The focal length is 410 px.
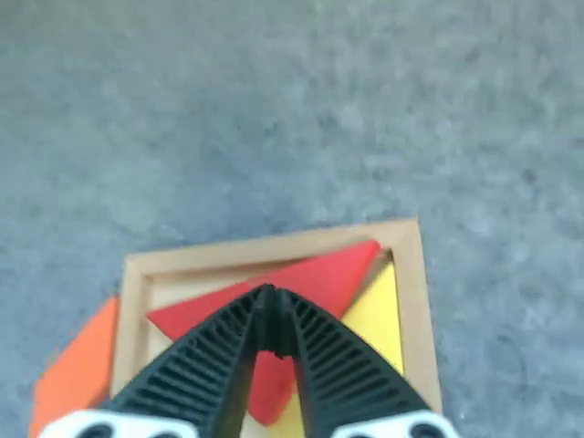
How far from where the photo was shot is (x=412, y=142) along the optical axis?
0.162 m

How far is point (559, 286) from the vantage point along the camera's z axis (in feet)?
0.433

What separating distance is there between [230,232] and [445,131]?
0.314 ft

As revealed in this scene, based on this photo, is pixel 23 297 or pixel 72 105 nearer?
pixel 23 297

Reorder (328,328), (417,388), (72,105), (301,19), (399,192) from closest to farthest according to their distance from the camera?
1. (328,328)
2. (417,388)
3. (399,192)
4. (301,19)
5. (72,105)

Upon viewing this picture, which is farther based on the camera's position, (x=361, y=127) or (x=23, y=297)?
(x=23, y=297)

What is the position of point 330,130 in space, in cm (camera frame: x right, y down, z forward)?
(1.2, -3.8, 17.5)

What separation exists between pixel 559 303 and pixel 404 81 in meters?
0.101

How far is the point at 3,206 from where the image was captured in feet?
0.723

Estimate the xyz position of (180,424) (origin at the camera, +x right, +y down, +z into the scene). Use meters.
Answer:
(-0.022, 0.037, 0.075)

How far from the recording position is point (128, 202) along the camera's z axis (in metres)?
0.196

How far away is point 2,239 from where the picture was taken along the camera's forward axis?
8.42 inches

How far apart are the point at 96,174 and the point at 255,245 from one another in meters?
0.102

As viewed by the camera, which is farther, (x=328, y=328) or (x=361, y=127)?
(x=361, y=127)

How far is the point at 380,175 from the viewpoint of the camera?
16.2cm

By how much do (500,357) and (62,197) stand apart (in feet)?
0.682

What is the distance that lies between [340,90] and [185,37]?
0.314 ft

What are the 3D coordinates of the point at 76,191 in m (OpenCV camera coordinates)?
(-0.114, -0.014, 0.208)

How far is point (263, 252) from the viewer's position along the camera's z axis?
15.9 cm

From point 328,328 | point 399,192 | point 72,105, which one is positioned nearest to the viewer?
point 328,328

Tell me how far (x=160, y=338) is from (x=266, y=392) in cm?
5.7

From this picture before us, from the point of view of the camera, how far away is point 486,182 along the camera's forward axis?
5.86 inches

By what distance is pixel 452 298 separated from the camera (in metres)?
0.141
